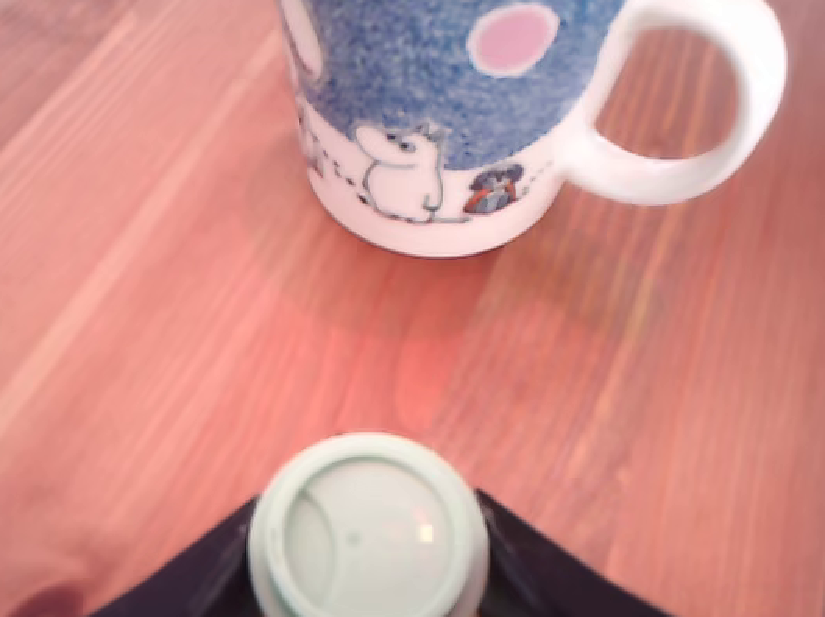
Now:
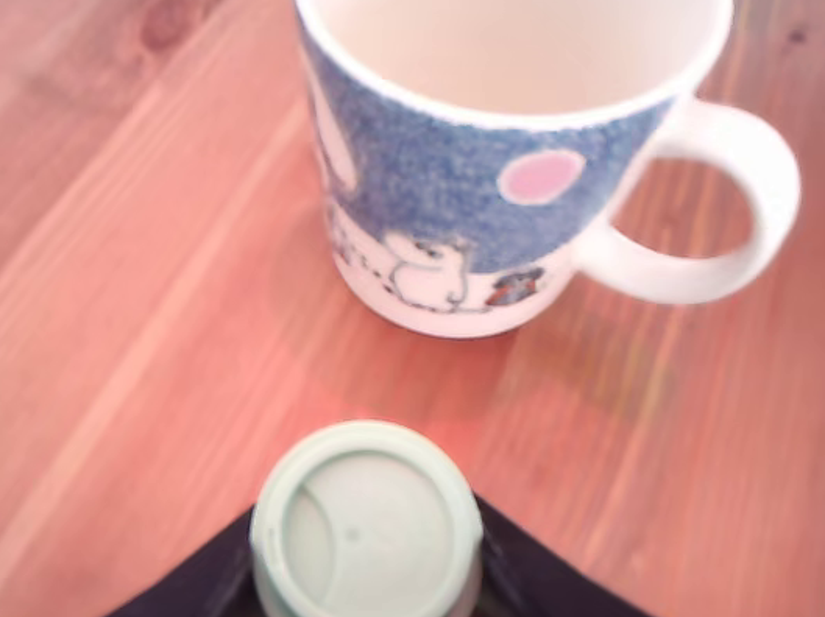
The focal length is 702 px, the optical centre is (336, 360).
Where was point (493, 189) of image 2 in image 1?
[463, 56]
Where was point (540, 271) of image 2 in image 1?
[519, 170]
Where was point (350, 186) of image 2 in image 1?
[316, 72]
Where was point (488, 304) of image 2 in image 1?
[467, 212]
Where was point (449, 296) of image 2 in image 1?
[425, 202]
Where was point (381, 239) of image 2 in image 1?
[351, 134]
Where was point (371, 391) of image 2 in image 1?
[346, 310]
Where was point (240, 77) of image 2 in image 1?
[217, 6]
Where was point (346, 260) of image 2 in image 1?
[320, 173]
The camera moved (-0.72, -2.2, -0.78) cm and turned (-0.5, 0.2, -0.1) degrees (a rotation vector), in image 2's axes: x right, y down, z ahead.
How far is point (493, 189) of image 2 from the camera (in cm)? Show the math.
Same point in image 1: (463, 56)
Lens distortion: small
Without the rotation = (463, 56) rotated by (0.5, -0.2, 0.1) degrees = (461, 49)
Parallax in y = 49 − 189 = -140 px
Pixels from centre = 49 − 360 = -311 px
Depth = (focal length × move down − pixels from centre × move ahead) / parallax = (702 × (-2.2) − (-311) × (-0.78)) / (-140) = (-1544.4 − 242.58) / (-140) = -1786.98 / (-140) = 12.8 cm
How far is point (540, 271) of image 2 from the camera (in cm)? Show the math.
Same point in image 1: (519, 170)
Lens distortion: small
Without the rotation = (519, 170) rotated by (0.5, -0.2, 0.1) degrees = (517, 164)
Parallax in y = 164 − 271 = -107 px
Pixels from centre = 164 − 360 = -196 px
Depth = (focal length × move down − pixels from centre × move ahead) / parallax = (702 × (-2.2) − (-196) × (-0.78)) / (-107) = (-1544.4 − 152.88) / (-107) = -1697.28 / (-107) = 15.9 cm
